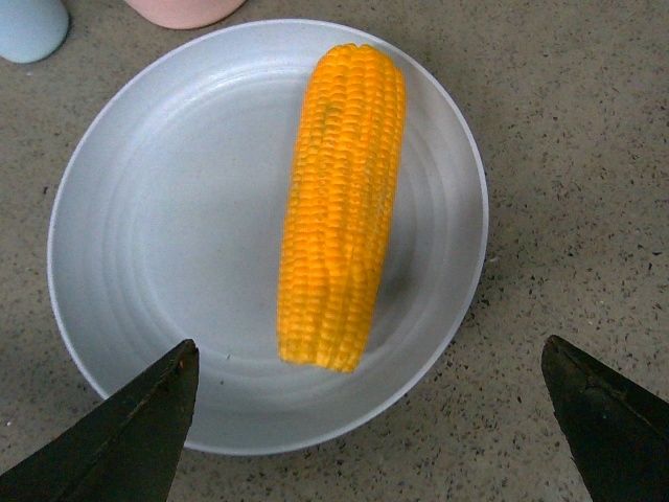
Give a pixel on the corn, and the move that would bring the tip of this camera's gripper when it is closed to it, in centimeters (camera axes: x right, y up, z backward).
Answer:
[341,204], offset (-0.5, 4.4, -7.4)

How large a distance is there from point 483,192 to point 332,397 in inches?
4.57

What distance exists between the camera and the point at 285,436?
18.1cm

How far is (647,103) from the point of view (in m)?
0.220

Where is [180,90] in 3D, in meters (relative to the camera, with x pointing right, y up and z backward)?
(-0.091, 0.097, -0.244)

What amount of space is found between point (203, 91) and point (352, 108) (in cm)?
11.1

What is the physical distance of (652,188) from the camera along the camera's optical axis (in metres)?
0.208

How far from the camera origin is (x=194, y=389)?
9.9 centimetres

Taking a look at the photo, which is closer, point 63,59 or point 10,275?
point 10,275

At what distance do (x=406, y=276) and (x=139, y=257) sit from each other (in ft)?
0.482

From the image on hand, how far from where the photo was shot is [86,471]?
2.41 inches

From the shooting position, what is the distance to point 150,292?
22.6 centimetres

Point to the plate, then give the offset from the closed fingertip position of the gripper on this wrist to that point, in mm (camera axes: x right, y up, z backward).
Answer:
(157, 230), offset (-109, 37, -135)

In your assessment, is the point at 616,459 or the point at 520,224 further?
the point at 520,224

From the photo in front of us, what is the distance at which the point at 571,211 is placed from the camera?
8.28 inches

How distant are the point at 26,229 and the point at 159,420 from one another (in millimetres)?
242

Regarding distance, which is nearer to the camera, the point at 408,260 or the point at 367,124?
the point at 367,124

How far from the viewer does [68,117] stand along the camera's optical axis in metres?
0.276

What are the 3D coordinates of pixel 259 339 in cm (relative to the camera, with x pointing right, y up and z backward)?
(-3.8, -4.2, -21.1)
